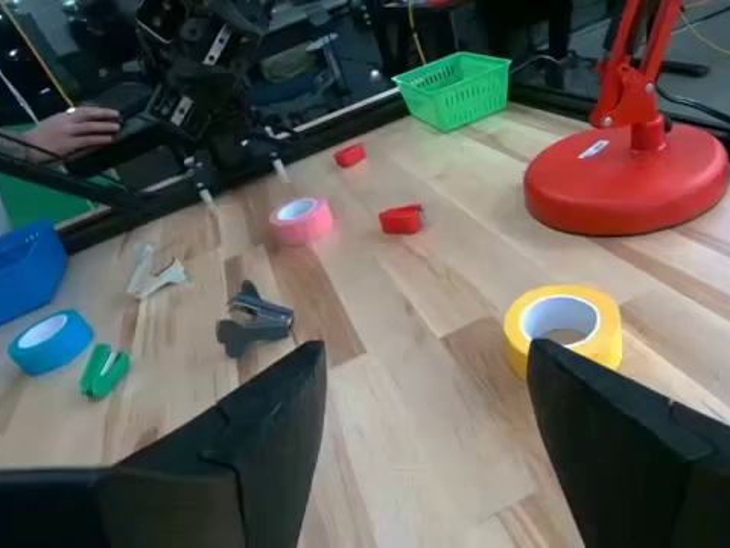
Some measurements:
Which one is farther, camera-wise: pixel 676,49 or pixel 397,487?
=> pixel 676,49
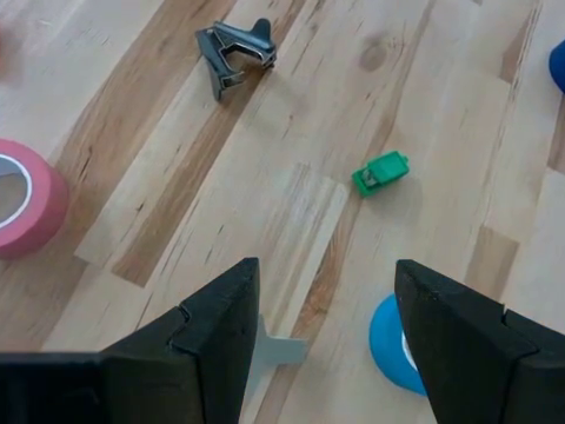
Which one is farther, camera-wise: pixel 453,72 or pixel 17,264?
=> pixel 453,72
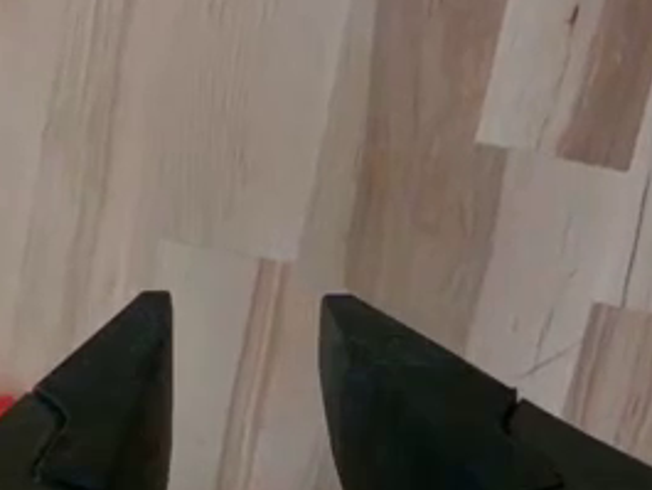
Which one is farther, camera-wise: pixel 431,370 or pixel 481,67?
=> pixel 481,67
